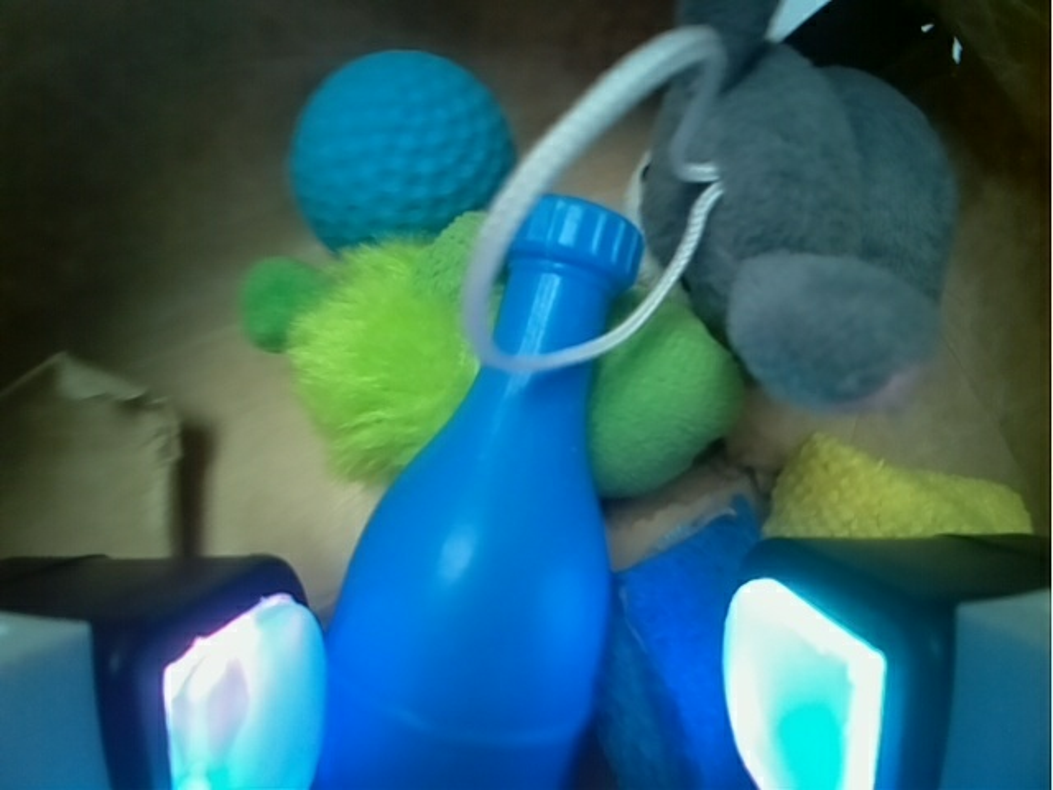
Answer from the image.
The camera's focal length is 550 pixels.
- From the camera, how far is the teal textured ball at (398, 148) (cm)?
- It's 8 cm away.
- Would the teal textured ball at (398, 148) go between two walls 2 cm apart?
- no
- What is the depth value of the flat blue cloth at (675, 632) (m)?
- Estimated at 0.07 m.
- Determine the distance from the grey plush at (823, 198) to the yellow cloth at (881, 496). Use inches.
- ~2 in
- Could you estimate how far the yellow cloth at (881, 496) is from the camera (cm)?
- The depth is 8 cm.
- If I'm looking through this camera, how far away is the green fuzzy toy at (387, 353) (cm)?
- About 7 cm.
